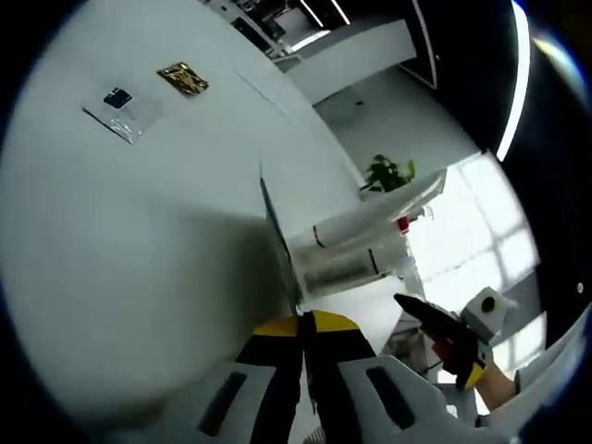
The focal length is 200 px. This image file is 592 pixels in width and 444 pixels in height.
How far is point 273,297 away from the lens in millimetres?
167

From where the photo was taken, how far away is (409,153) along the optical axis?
7.640 ft

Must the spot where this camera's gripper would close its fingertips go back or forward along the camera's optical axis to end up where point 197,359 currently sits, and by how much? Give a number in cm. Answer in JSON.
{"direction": "back", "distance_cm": 4.1}

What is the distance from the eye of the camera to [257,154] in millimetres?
251

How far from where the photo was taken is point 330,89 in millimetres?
2449

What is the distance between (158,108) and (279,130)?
0.27 meters

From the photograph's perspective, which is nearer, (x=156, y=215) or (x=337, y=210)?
(x=156, y=215)

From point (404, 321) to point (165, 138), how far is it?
244.0 centimetres

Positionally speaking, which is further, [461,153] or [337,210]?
[461,153]

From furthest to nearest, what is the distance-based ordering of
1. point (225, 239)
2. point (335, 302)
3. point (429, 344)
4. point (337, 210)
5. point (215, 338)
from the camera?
point (429, 344), point (337, 210), point (335, 302), point (225, 239), point (215, 338)

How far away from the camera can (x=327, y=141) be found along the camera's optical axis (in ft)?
2.82

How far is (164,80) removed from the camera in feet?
0.44

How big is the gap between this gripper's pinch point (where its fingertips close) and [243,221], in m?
0.09

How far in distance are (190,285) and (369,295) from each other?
0.42m

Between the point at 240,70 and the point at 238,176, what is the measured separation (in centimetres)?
33.4

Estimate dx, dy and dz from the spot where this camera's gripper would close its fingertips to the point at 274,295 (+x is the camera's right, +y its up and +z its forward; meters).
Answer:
(-0.021, -0.016, 0.044)

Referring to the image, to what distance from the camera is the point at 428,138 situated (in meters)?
2.20

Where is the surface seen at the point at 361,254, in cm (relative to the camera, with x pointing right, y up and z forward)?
(6.2, -3.4, 19.2)

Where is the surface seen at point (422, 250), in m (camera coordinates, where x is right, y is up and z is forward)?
(1.494, -0.348, 2.055)

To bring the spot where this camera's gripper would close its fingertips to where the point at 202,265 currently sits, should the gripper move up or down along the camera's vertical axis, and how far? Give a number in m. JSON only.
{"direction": "up", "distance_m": 0.021}

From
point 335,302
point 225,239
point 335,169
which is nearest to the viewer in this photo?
point 225,239

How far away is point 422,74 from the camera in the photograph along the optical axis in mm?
2234

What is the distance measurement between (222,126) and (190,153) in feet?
0.26

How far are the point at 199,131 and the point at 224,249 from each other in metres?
0.12

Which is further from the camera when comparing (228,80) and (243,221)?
(228,80)

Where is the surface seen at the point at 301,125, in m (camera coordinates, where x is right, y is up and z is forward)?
(0.002, 0.291, 0.542)

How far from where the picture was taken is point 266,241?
0.633 ft
